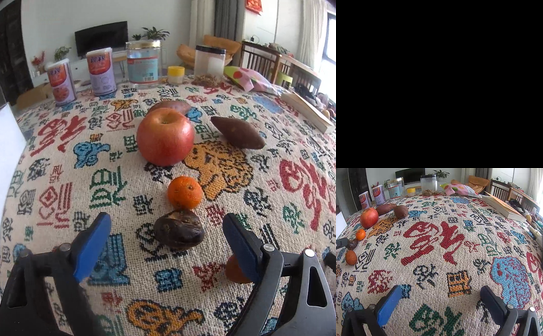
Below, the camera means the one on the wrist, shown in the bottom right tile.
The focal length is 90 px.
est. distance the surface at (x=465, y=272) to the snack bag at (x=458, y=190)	40.9 cm.
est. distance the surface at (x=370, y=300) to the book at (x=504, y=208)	44.9 cm.
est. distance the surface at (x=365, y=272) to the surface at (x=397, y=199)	42.8 cm.
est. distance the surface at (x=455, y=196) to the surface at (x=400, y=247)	39.4 cm.
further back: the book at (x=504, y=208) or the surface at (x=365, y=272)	The book at (x=504, y=208).
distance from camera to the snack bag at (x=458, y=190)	36.6 cm.
